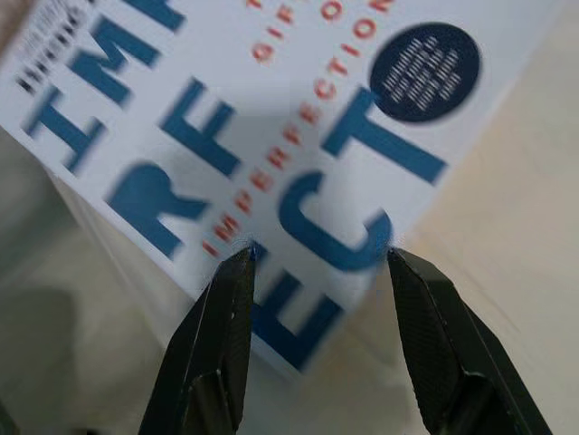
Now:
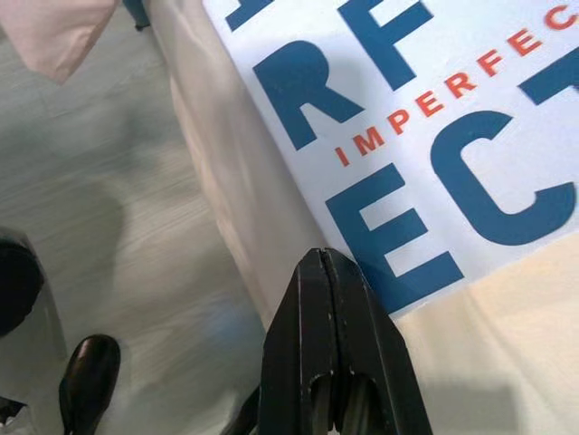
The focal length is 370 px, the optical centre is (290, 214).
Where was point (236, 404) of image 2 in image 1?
out of view
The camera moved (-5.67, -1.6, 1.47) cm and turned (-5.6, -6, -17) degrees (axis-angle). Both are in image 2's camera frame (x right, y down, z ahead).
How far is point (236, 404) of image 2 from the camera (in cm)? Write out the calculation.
Same point in image 1: out of view, so can't triangulate
Depth: about 50.9 cm
